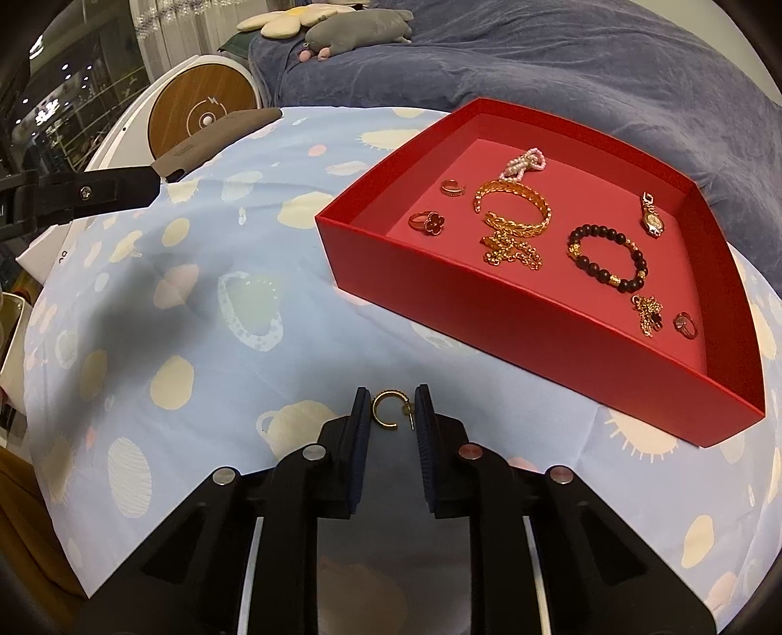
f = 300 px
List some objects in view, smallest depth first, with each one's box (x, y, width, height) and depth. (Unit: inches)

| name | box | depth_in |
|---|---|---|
| black bead bracelet | [568, 224, 80, 69] | 5.9 |
| gold ring | [408, 211, 37, 25] | 7.1 |
| gold bangle bracelet | [473, 180, 79, 58] | 7.1 |
| gold ring | [440, 179, 25, 18] | 8.4 |
| white pearl bracelet | [498, 148, 48, 35] | 8.6 |

